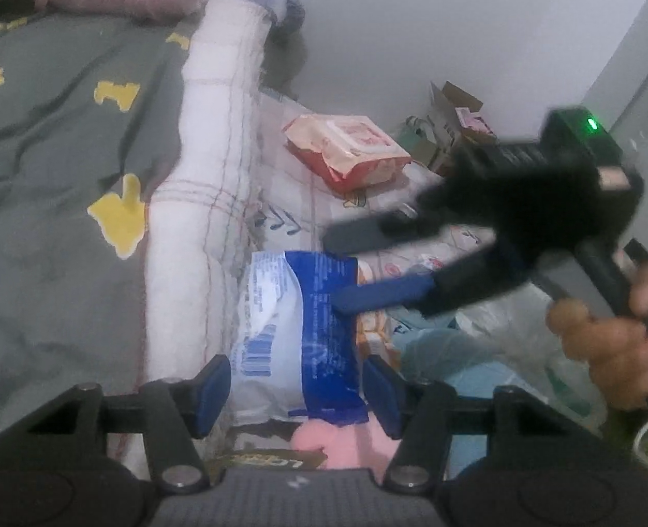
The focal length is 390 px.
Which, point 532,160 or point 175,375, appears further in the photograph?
point 175,375

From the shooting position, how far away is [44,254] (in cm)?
18.1

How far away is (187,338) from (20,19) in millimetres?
741

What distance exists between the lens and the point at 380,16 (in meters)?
1.62

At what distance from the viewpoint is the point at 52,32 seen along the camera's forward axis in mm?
435

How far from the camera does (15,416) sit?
115mm

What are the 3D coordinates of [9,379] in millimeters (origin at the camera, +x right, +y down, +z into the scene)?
(-139, 52, 123)

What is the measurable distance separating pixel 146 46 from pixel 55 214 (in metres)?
0.44

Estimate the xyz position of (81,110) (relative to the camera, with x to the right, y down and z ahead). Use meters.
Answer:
(-0.244, -0.159, 0.312)

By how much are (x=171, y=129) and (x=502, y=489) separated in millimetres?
354

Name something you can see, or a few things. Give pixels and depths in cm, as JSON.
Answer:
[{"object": "grey quilt", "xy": [13, 167], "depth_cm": 22.8}, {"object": "light checked sheet", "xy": [209, 210], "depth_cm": 25.8}]

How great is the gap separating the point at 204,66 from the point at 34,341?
459 mm

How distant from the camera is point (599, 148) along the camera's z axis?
164 millimetres

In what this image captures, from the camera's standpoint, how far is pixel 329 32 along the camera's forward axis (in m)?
1.68

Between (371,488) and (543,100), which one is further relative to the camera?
(543,100)

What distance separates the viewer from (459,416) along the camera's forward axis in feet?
0.28

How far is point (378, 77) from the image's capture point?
186.2cm

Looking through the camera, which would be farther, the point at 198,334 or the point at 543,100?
the point at 543,100
